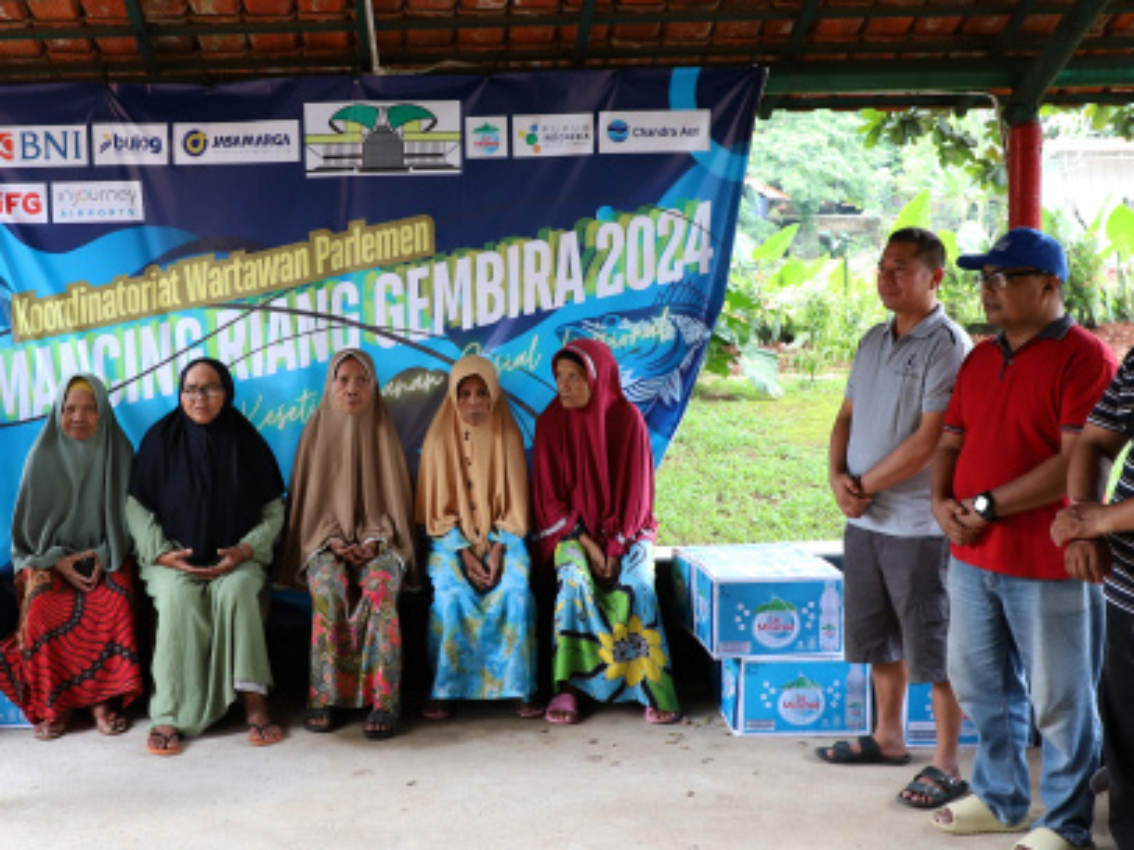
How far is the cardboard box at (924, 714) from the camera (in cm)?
510.5
